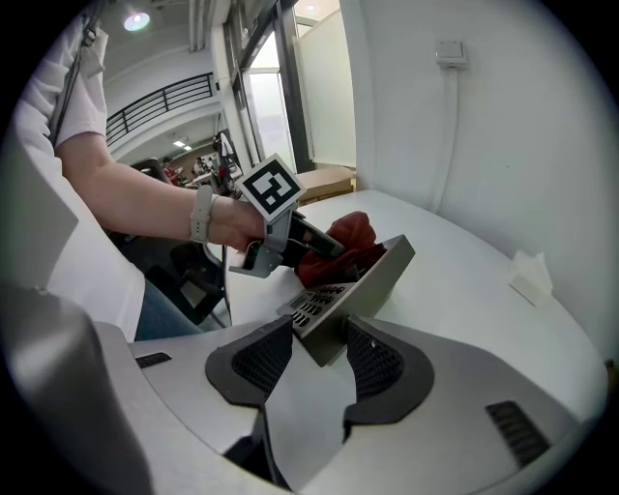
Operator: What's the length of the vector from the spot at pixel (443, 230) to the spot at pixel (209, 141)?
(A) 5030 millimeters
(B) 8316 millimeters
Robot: A
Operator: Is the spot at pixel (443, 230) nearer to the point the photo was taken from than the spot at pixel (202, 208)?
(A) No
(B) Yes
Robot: A
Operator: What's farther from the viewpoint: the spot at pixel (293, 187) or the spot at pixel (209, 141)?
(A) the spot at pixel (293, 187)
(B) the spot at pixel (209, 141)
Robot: B
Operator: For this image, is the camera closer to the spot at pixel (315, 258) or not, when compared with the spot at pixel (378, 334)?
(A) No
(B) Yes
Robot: A
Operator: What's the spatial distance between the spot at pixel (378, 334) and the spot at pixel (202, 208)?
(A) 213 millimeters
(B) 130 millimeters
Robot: A
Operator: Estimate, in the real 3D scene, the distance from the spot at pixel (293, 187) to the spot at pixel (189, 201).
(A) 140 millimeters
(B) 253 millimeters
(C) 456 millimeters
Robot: A
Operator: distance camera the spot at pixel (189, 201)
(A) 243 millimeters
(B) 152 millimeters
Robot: B
